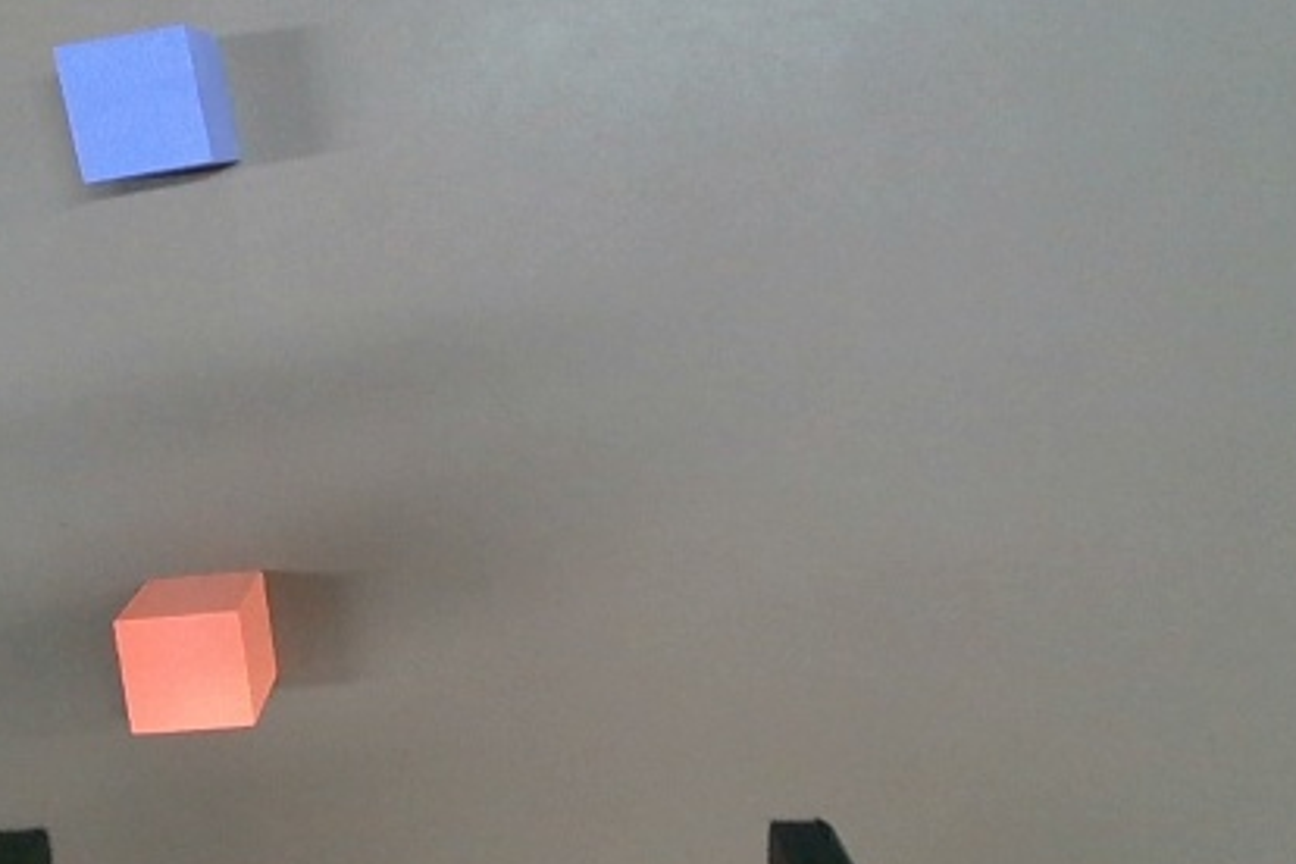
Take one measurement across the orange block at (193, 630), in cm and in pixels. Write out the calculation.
Physical size ≈ 7.6 cm
Opposite edges: (189, 576), (201, 726)
Size in the image = √((201 − 189)² + (726 − 576)²) = 150 px
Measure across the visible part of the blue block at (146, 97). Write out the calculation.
Physical size ≈ 6.1 cm
Opposite edges: (135, 32), (159, 174)
Size in the image = √((159 − 135)² + (174 − 32)²) = 144 px
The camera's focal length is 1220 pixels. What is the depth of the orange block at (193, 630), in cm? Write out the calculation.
Depth = focal length × physical size / size in the image = 1220 × 7.6 / 150 = 61.8 cm
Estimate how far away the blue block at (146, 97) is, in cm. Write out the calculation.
Depth = focal length × physical size / size in the image = 1220 × 6.1 / 144 = 51.7 cm
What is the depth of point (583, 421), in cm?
62.0
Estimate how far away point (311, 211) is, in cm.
59.9
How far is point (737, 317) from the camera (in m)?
0.607
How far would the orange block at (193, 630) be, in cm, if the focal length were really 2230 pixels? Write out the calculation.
Depth = focal length × physical size / size in the image = 2230 × 7.6 / 150 = 113.0 cm
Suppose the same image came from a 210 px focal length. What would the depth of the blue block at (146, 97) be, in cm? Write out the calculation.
Depth = focal length × physical size / size in the image = 210 × 6.1 / 144 = 8.9 cm
